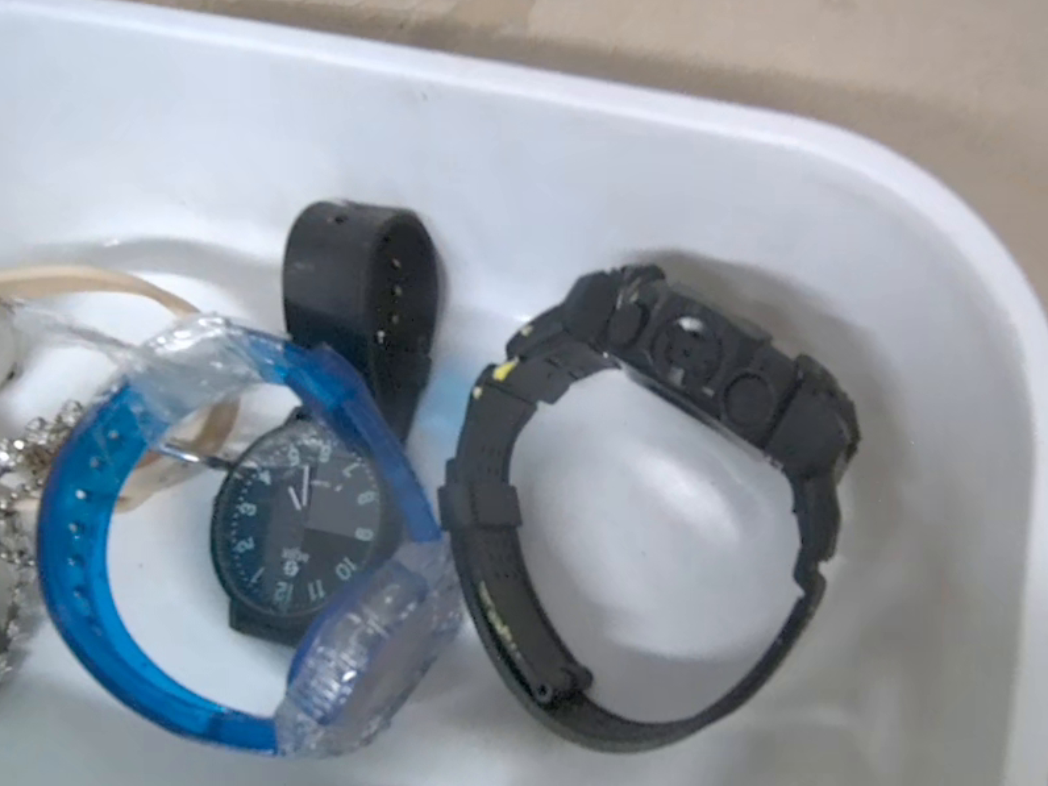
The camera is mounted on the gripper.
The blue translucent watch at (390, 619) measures 79 mm across.
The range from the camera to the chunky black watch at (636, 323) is 151 mm.
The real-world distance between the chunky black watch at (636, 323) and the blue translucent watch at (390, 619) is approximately 64 mm.
